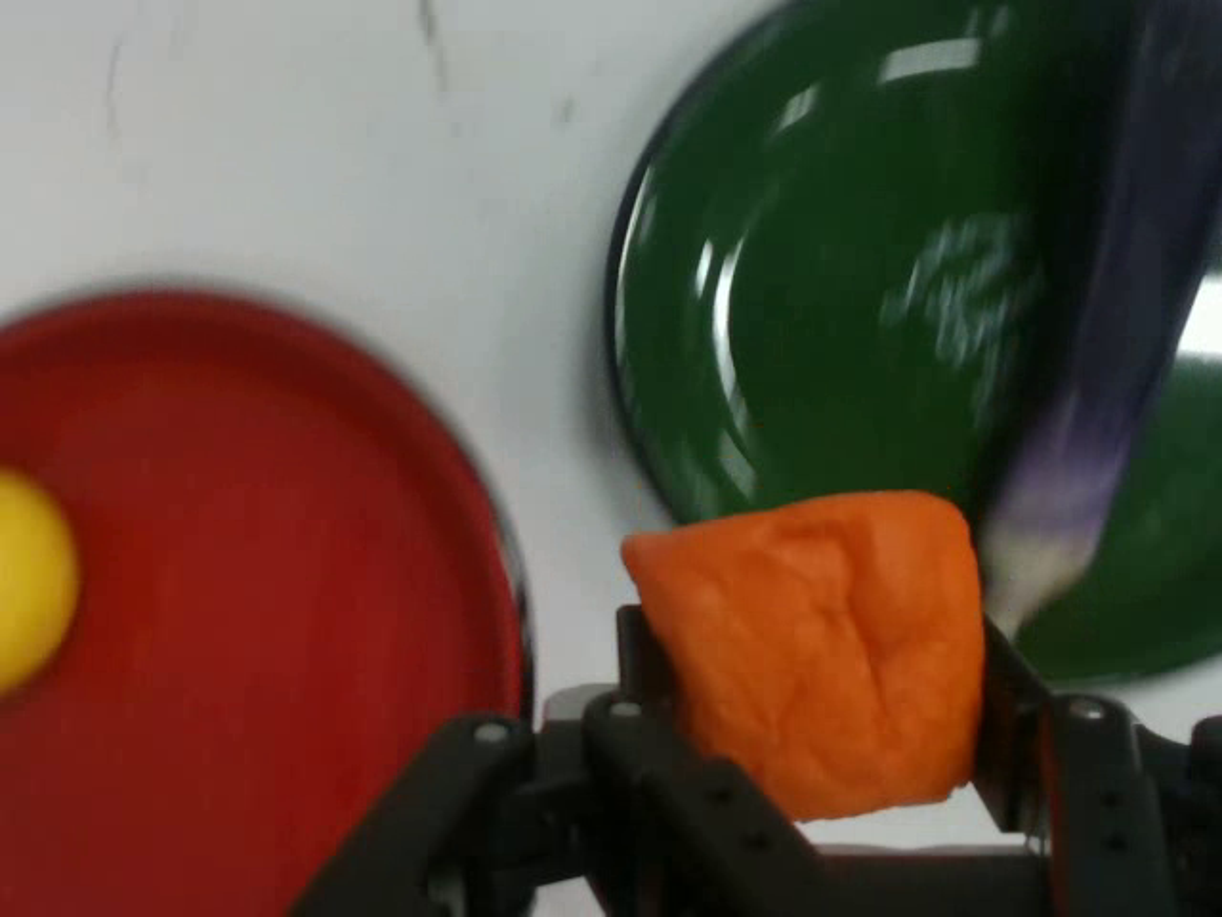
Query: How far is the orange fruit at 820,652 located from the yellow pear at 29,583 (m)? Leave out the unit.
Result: 0.274
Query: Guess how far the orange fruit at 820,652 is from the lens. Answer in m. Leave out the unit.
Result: 0.152
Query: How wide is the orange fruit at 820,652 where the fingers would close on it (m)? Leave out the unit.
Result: 0.042
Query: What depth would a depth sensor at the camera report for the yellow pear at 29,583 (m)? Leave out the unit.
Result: 0.341
